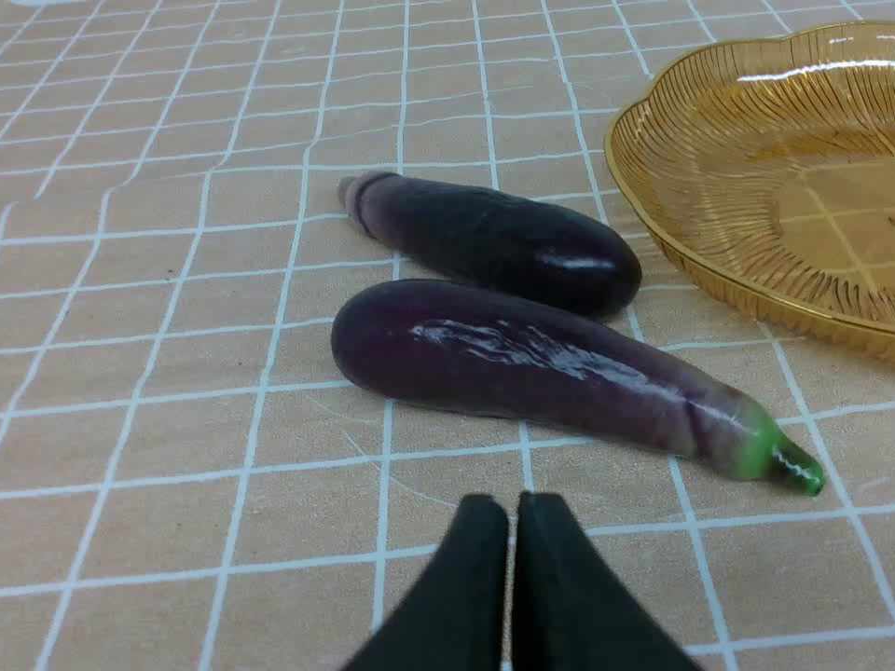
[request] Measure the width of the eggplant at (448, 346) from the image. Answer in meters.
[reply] 0.037 m
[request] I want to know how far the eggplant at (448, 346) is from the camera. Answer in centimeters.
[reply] 27.8 cm
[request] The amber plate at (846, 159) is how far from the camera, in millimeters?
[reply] 412 mm
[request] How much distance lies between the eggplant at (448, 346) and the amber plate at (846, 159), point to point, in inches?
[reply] 9.8 in
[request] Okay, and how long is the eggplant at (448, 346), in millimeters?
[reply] 151 mm
